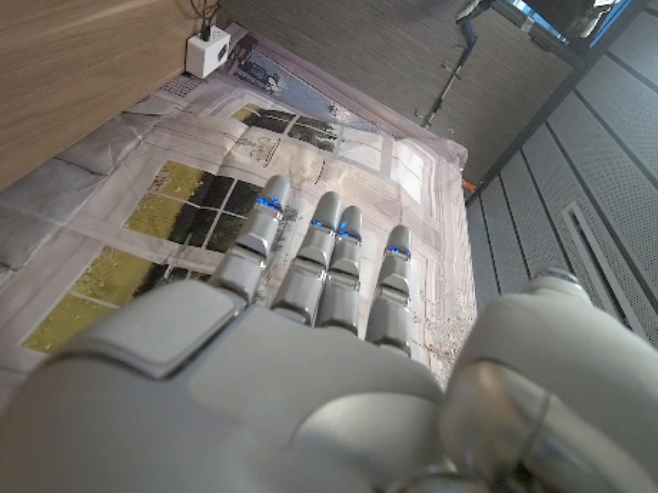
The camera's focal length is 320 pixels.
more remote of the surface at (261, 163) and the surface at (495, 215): the surface at (495, 215)
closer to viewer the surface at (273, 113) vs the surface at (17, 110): the surface at (17, 110)
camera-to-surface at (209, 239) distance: 545 millimeters
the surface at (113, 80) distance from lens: 622 millimeters
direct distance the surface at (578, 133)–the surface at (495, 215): 607 millimeters
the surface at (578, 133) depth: 1601 millimeters
